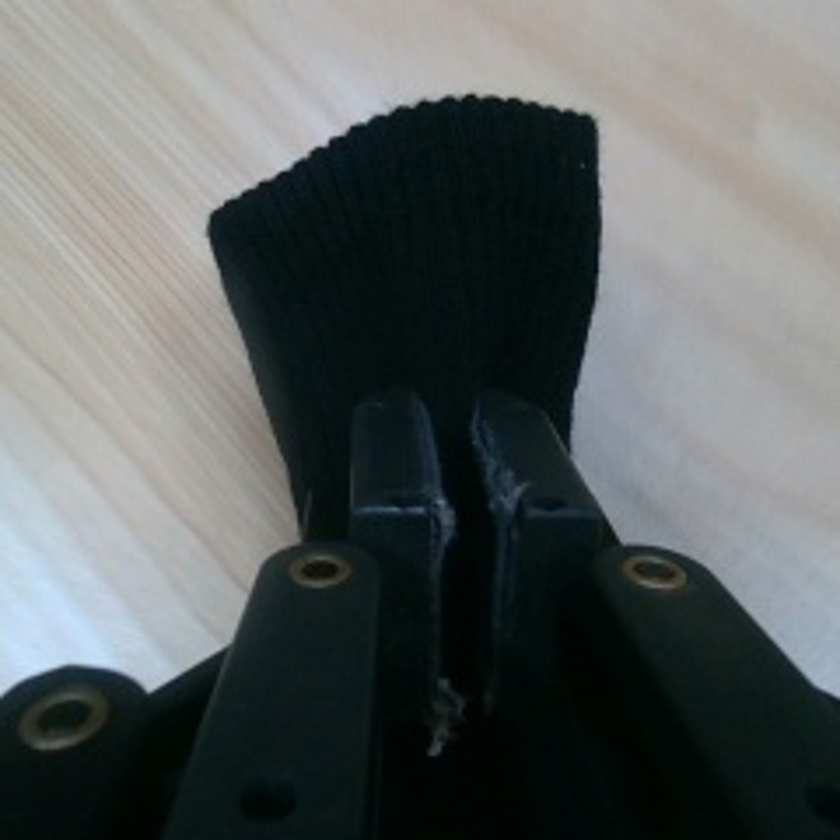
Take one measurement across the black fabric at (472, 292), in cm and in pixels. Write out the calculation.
Physical size ≈ 5.7 cm
Edges: (253, 363), (596, 253)
Apparent size = √((596 − 253)² + (363 − 253)²) = 360 px
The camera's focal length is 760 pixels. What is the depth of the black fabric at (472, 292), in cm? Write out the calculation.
Distance from the camera = focal length × physical size ÷ apparent size = 760 × 5.7 ÷ 360 = 12.0 cm
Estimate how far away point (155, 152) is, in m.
0.186
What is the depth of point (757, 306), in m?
0.165
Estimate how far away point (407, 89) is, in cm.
18.9
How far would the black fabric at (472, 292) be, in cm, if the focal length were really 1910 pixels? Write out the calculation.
Distance from the camera = focal length × physical size ÷ apparent size = 1910 × 5.7 ÷ 360 = 30.2 cm
